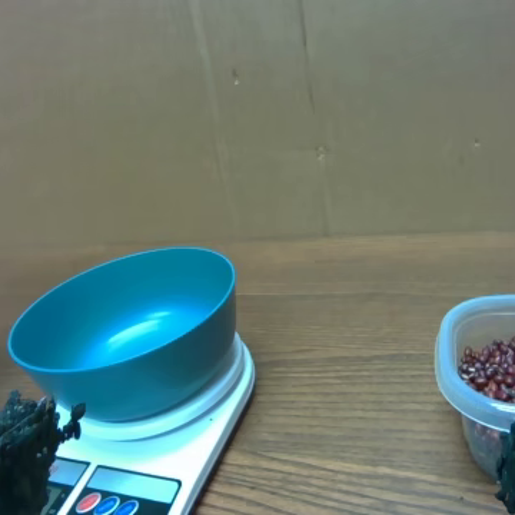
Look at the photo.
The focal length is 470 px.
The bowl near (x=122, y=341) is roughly 13.7 cm across.
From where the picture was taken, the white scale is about 30.4 cm away.
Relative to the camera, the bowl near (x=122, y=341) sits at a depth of 40.9 cm.
